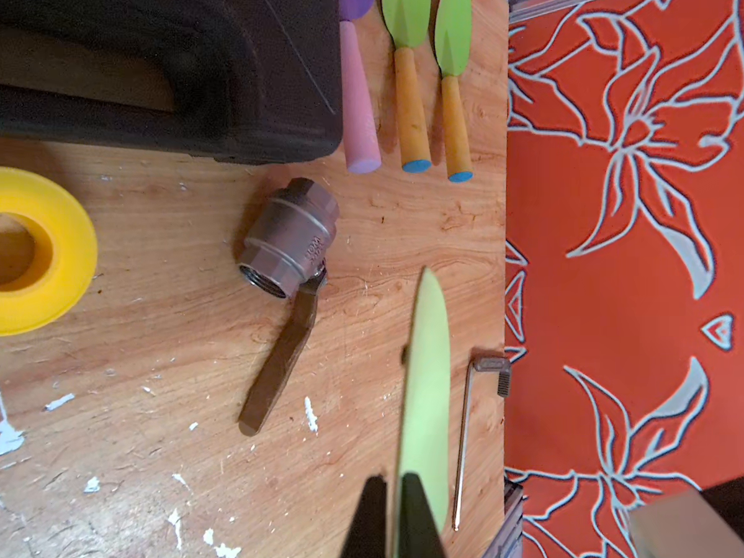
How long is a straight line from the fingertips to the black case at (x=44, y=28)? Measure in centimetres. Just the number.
20.2
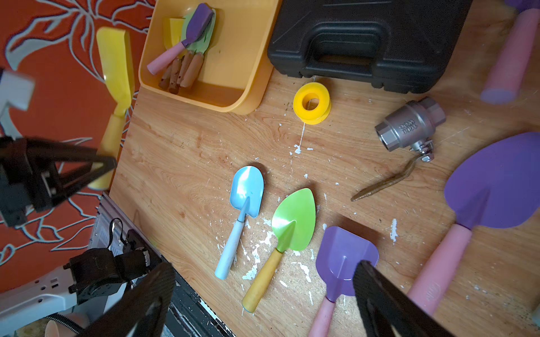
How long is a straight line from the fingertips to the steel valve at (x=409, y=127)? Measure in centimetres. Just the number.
23.4
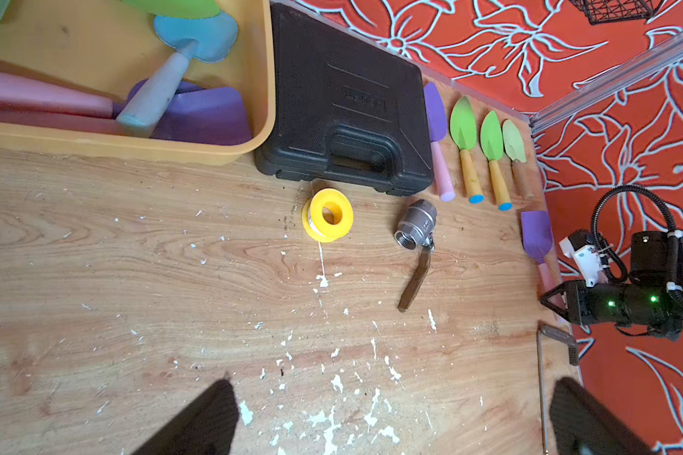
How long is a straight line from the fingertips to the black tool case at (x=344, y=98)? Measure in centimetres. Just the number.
35.5
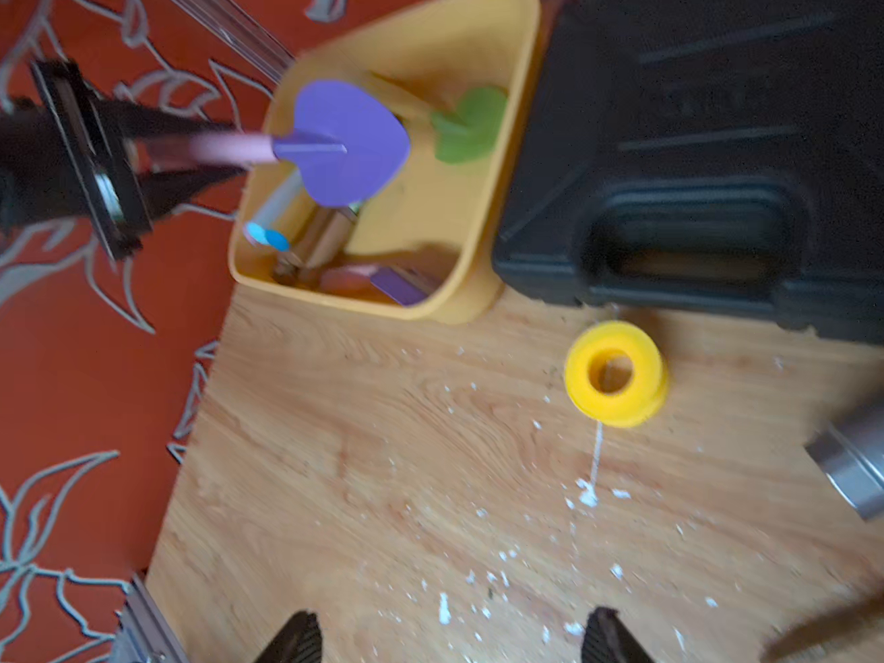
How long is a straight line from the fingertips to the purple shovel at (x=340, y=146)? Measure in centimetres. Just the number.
33.3
